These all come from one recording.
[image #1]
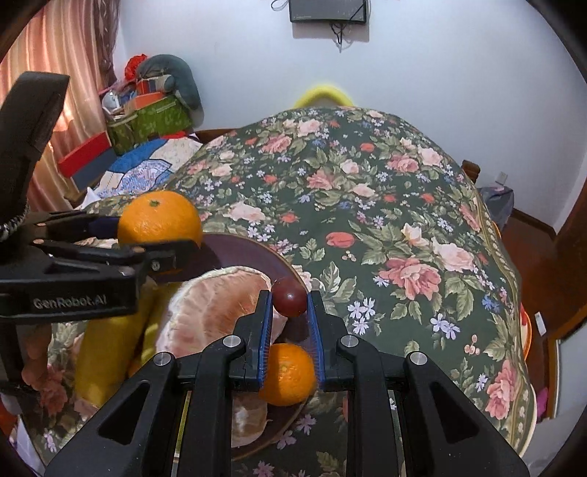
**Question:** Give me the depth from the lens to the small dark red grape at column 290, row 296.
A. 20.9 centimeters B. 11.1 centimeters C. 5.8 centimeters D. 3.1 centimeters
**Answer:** B

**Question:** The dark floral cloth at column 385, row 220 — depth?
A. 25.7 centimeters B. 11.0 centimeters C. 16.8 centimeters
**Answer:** A

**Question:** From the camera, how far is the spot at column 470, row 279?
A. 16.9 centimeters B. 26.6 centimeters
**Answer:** A

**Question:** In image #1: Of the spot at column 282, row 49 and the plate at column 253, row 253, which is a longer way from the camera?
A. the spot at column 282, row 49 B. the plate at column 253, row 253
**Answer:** A

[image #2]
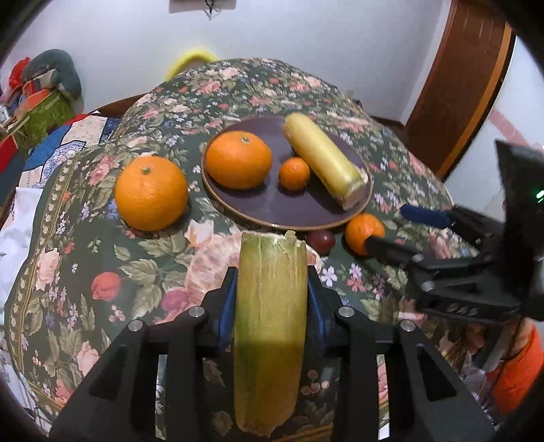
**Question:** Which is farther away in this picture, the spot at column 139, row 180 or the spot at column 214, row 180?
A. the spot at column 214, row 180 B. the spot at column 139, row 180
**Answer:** A

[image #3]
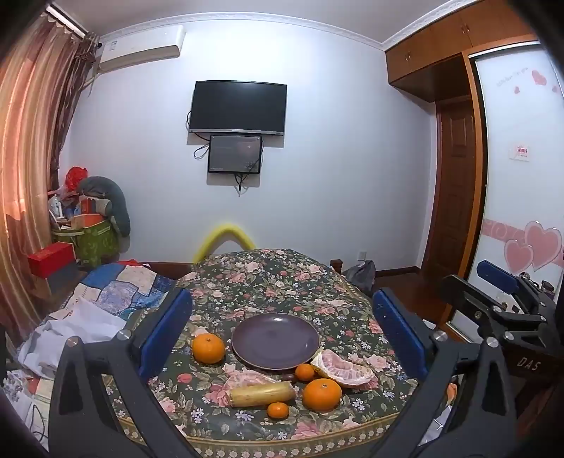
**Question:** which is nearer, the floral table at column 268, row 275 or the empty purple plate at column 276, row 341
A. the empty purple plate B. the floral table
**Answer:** A

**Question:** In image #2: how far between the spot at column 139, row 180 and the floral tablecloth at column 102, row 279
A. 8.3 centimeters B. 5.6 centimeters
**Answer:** A

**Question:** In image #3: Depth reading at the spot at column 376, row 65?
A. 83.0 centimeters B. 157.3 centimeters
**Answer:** B

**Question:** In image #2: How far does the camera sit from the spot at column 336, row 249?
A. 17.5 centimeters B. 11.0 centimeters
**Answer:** A

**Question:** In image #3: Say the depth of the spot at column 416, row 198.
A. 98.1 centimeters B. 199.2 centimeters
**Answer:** B

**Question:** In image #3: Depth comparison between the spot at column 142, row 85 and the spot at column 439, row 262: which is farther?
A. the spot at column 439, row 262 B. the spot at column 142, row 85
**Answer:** A

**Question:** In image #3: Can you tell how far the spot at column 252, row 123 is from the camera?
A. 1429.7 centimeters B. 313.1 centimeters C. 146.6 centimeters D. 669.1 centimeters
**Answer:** C

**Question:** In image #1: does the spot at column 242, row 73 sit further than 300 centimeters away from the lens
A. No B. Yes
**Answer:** A

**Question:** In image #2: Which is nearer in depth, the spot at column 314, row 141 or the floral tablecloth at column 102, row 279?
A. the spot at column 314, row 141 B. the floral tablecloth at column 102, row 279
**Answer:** B

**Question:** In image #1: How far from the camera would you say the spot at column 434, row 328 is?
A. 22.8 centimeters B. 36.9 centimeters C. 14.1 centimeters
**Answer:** C

